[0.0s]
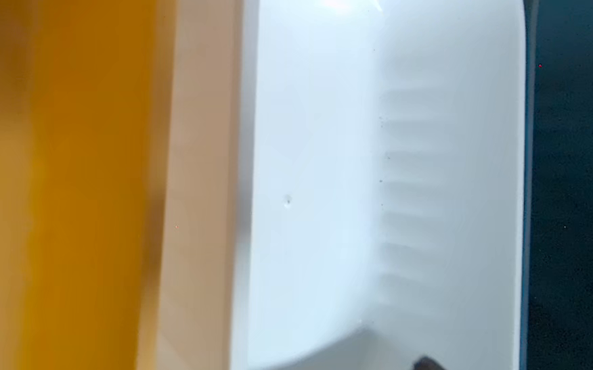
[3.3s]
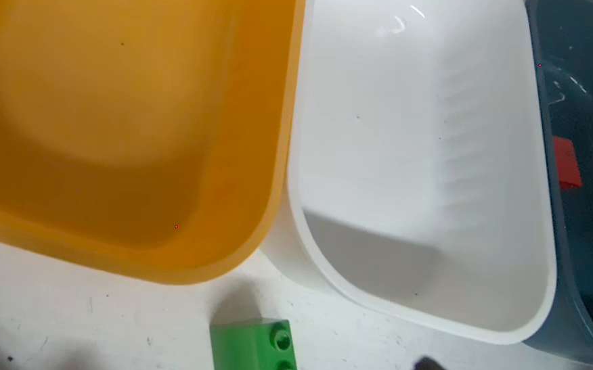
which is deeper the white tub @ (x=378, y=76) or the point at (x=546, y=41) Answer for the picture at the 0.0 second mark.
point at (x=546, y=41)

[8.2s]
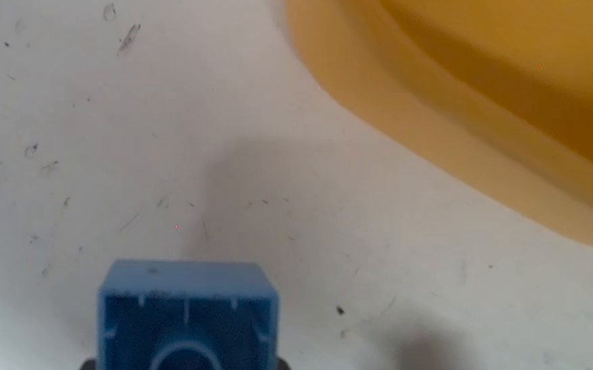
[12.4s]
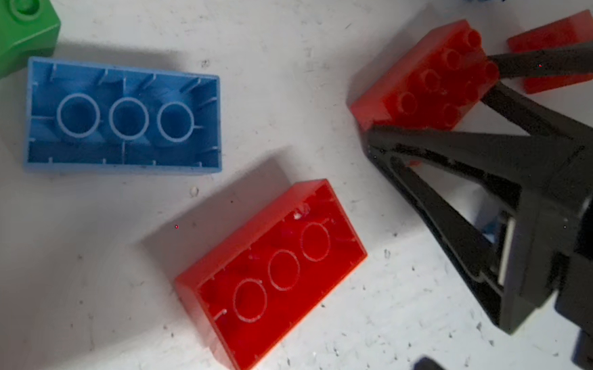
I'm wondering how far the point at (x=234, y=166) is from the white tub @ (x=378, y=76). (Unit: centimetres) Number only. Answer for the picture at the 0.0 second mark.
16.2

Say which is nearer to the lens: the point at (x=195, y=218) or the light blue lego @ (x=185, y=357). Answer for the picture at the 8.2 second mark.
light blue lego @ (x=185, y=357)

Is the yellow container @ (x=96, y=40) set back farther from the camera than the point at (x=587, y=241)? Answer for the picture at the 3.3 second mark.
No.

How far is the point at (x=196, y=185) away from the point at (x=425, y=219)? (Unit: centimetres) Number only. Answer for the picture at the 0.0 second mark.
16.5

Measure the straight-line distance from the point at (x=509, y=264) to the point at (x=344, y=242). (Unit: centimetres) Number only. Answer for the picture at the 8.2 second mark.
5.3

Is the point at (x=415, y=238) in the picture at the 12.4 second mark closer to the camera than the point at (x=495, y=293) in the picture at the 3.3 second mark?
Yes.

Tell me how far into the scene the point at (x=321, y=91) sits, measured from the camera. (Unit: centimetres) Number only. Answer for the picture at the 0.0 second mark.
23.1

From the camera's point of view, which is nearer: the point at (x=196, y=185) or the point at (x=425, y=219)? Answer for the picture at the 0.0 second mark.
point at (x=196, y=185)

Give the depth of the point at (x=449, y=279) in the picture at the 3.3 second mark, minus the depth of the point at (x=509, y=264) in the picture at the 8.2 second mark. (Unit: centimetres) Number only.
15.7

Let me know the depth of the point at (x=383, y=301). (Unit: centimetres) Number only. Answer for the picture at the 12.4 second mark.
22.0

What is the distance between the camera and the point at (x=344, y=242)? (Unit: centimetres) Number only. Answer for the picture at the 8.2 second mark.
15.4

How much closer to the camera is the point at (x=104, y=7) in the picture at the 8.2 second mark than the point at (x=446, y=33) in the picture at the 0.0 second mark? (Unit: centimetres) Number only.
11.2

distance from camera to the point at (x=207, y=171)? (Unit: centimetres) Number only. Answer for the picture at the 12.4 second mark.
15.1

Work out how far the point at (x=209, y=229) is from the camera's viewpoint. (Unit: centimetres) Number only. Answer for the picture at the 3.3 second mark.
23.3

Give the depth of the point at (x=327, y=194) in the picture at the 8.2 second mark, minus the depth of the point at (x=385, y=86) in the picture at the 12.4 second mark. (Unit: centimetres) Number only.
-5.9

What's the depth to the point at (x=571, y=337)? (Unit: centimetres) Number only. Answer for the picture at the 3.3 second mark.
30.8

